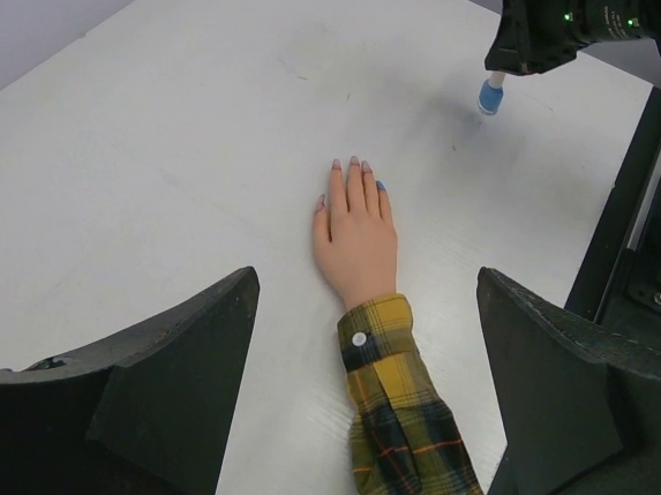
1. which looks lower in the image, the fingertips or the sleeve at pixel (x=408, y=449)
In the image, the sleeve at pixel (x=408, y=449) appears lower than the fingertips.
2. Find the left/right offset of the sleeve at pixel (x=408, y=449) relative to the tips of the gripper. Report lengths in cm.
About 3.2 centimeters right.
